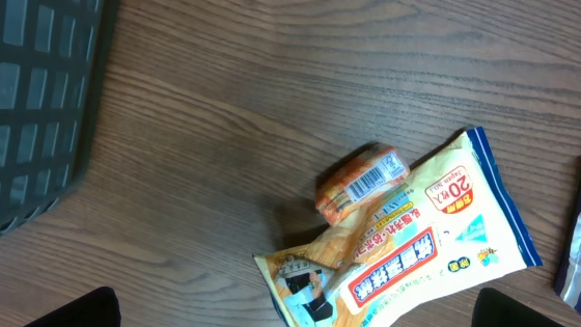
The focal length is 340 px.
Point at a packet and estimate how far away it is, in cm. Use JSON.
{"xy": [435, 239], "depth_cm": 28.3}
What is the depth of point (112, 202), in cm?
32.6
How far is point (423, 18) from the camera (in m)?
0.276
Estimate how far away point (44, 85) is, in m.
0.215
